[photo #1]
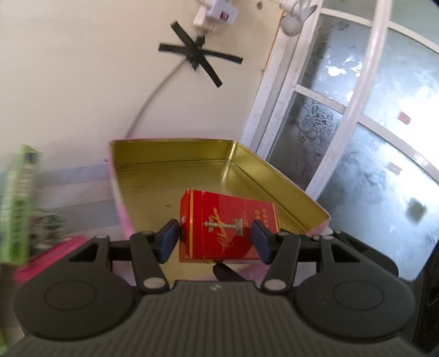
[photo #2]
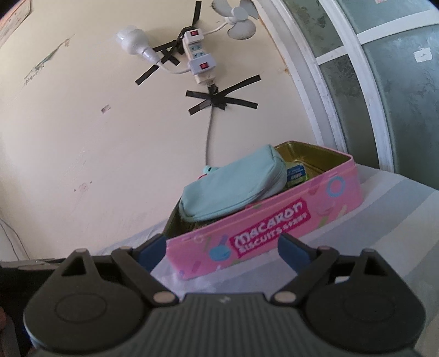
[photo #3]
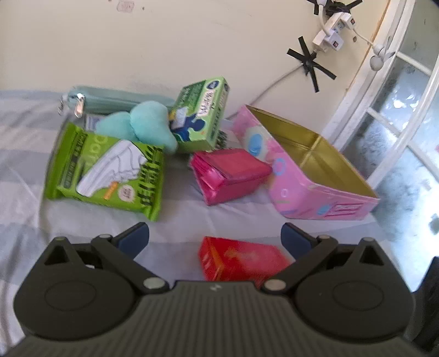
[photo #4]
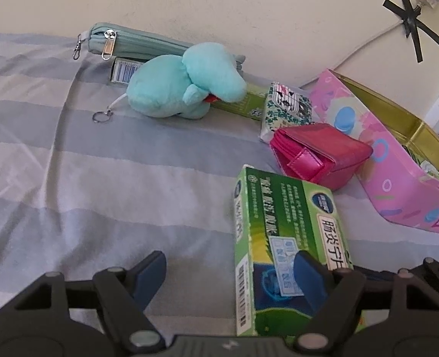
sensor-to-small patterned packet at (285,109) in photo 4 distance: 30.2 centimetres
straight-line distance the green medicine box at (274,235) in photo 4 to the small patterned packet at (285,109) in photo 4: 17.2 centimetres
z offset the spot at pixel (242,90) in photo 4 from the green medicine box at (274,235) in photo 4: 6.7 centimetres
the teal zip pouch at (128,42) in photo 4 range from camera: 26.6 centimetres
